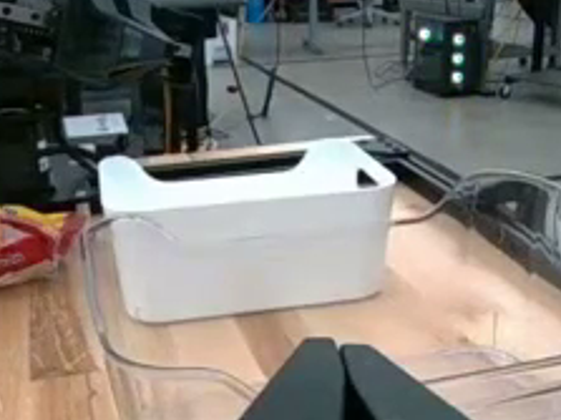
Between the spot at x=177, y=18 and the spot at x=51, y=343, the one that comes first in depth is the spot at x=51, y=343.
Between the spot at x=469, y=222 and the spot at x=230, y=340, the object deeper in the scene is the spot at x=469, y=222.
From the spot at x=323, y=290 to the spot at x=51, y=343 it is 18.1cm.
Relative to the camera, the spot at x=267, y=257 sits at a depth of 53.2cm.
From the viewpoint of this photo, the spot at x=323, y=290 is 55.3cm away.
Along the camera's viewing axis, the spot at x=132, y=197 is 53.3cm out.
